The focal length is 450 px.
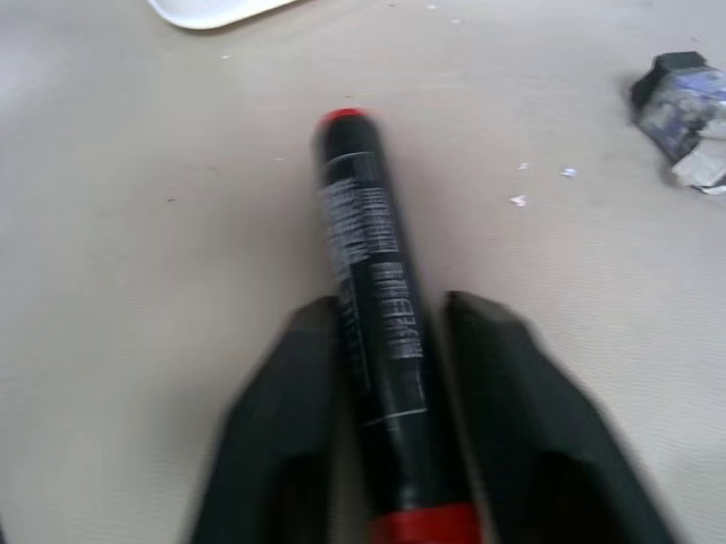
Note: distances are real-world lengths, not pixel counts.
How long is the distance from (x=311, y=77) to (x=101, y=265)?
0.089 meters

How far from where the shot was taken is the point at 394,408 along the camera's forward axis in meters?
0.080

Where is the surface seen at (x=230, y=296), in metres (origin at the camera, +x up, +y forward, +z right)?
(-0.006, 0.109, -0.031)

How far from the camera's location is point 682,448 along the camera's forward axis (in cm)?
9.0

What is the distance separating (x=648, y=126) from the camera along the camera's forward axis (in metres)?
0.131

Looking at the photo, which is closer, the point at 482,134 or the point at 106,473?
the point at 106,473

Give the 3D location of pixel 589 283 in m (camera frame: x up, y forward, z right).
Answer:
(-0.003, 0.108, 0.057)

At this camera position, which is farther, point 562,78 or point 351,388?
point 562,78

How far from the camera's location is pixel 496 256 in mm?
113

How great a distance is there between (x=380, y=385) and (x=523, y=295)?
0.046 m

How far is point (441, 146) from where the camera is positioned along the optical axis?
0.132 metres

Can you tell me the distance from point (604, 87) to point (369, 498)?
141 millimetres

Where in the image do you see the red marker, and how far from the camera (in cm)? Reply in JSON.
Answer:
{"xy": [380, 339], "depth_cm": 8.6}

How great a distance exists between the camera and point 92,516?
3.39 inches

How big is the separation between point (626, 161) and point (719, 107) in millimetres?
23

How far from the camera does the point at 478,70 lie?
0.148m

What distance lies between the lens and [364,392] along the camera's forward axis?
8.4cm
